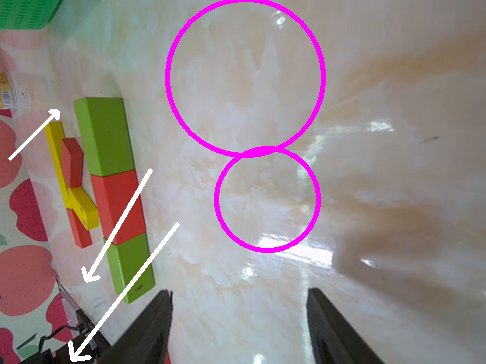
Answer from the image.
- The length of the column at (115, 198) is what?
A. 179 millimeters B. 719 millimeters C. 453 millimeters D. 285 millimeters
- A.
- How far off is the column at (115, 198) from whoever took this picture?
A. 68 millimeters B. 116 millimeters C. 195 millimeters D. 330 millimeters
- C.
